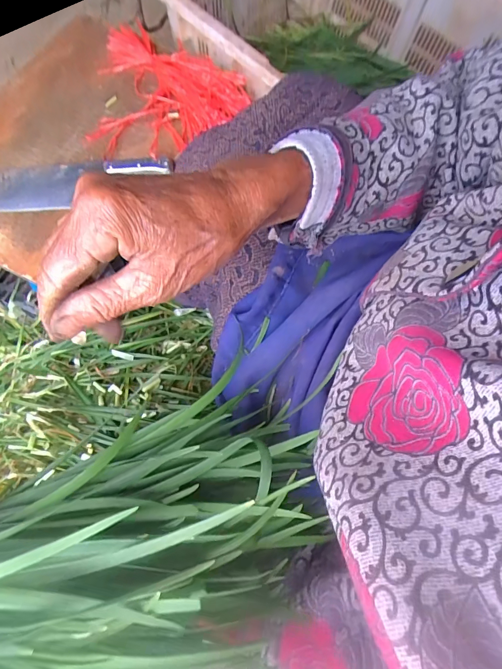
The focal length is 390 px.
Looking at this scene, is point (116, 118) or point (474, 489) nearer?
point (474, 489)

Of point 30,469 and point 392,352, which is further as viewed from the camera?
point 30,469

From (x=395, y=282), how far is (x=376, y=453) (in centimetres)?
10.6

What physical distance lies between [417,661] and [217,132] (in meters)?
0.44

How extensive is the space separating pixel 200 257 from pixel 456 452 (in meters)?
0.15

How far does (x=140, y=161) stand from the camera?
0.65 m

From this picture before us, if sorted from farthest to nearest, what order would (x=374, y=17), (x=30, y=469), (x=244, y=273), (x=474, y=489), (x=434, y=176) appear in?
(x=374, y=17) > (x=30, y=469) > (x=244, y=273) > (x=434, y=176) > (x=474, y=489)

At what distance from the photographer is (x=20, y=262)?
0.60 m

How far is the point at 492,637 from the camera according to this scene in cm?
12.1

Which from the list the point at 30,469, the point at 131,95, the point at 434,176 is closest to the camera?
the point at 434,176

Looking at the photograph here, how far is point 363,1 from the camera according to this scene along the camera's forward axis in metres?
0.87

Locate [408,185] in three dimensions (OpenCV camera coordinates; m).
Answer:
(0.113, -0.107, 0.282)

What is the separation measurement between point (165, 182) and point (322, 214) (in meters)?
0.11

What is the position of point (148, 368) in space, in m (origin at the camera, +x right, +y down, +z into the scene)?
(-0.170, 0.057, 0.652)

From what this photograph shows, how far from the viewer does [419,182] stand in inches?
11.15

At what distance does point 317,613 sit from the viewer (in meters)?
0.22

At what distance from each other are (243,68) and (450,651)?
80.6 cm

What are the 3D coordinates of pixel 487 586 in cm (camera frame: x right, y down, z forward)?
(7.8, 8.3, 12.9)

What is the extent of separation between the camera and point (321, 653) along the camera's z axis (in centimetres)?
20.5

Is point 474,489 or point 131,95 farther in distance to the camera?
point 131,95

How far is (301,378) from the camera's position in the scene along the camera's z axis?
1.108 ft

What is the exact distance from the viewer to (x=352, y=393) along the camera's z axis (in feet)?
0.78

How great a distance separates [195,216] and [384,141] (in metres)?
0.15
